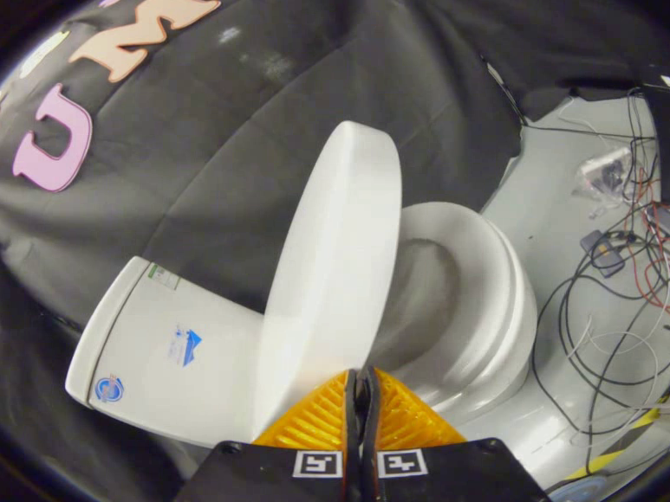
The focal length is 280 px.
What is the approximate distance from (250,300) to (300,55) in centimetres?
74.9

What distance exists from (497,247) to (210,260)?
0.645 m

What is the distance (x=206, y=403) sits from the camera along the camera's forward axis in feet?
1.114

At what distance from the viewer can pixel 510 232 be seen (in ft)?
2.126

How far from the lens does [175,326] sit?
0.412 metres

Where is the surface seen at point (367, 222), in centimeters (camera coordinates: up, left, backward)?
(1.5, -1.5, -13.2)

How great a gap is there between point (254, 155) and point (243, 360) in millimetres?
501

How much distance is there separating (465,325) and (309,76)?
0.684 metres

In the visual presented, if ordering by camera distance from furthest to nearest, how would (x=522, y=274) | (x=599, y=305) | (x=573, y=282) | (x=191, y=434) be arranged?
1. (x=573, y=282)
2. (x=599, y=305)
3. (x=191, y=434)
4. (x=522, y=274)

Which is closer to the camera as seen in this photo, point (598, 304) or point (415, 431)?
point (415, 431)

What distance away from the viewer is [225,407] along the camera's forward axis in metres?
0.357

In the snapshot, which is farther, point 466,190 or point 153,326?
point 466,190

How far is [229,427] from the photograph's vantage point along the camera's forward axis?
0.331m

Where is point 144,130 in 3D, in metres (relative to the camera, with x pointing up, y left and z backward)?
(0.330, 0.461, -0.499)

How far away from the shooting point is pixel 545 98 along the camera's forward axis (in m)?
0.703

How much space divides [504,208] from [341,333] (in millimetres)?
781

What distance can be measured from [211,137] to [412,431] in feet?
2.268

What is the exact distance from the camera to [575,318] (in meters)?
0.393

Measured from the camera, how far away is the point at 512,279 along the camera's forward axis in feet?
0.693

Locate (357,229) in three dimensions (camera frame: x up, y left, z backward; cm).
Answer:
(1.1, -1.0, -13.0)

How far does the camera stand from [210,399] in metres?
0.350

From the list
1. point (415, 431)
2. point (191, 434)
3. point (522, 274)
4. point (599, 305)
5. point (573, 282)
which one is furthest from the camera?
point (573, 282)

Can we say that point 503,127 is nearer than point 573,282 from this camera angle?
No
